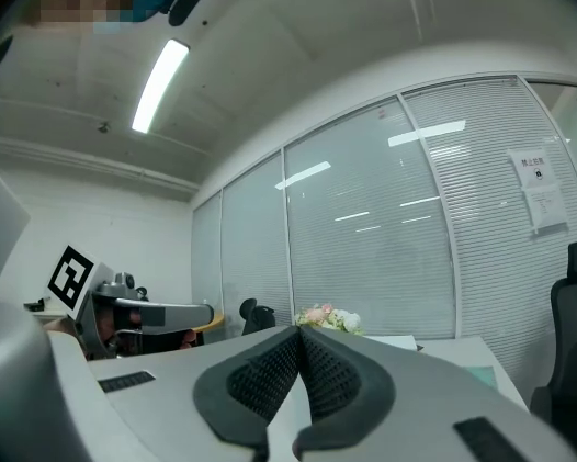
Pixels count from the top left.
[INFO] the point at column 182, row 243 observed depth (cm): 272
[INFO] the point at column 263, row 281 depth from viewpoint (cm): 150
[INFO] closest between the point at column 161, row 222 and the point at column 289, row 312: point at column 289, row 312
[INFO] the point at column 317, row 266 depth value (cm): 119
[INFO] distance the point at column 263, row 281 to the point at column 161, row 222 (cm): 240
